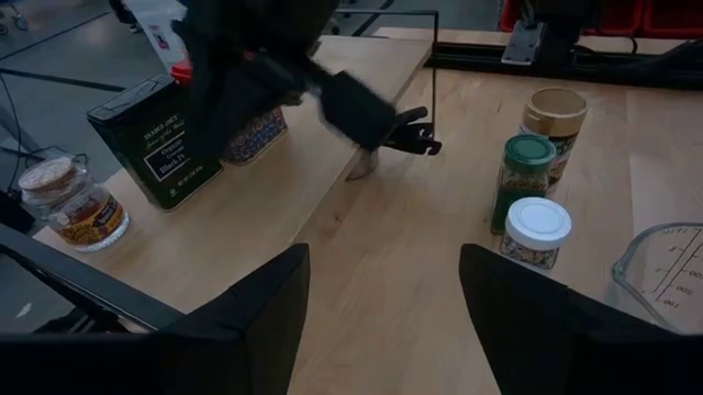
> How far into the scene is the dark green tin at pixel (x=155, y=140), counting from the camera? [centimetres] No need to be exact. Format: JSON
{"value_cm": 24}
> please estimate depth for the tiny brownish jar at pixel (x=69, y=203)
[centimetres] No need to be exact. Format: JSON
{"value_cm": 23}
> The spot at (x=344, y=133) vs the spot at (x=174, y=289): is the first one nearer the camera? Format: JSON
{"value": true}
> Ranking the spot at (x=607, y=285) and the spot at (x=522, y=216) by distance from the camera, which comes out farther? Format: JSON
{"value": "spot at (x=607, y=285)"}
